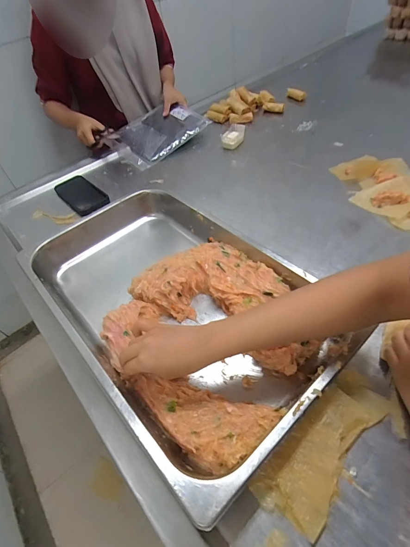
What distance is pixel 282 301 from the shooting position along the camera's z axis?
0.356 m

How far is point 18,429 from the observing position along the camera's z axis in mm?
1191

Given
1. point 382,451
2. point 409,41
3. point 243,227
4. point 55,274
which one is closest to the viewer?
point 382,451

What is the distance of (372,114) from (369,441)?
133.2cm

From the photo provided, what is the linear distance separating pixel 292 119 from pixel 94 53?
0.595 m

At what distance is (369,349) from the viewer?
1.464 feet

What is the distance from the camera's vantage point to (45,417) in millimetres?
1233

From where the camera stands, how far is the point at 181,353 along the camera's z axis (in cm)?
35.7

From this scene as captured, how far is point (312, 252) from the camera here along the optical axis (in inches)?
22.65

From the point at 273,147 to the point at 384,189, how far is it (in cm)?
33.2

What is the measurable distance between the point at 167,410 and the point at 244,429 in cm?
9.8

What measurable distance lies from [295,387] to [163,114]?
88.2cm

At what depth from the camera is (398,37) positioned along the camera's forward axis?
1183mm

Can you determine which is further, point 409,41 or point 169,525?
point 409,41

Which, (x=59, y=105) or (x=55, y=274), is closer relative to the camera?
(x=55, y=274)

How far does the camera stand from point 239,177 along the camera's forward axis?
2.490ft

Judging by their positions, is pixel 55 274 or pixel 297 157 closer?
pixel 55 274

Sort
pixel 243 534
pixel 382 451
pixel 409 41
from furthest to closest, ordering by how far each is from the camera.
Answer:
pixel 409 41, pixel 382 451, pixel 243 534

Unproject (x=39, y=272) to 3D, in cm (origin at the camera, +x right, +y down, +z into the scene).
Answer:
(-29.5, -0.2, 54.0)

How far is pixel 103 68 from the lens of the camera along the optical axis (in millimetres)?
861

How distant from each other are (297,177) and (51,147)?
92.5 cm

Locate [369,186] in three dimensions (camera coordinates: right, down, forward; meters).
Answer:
(0.373, -0.197, 0.687)

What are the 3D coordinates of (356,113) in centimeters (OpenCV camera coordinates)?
(62.0, -65.8, 124.3)
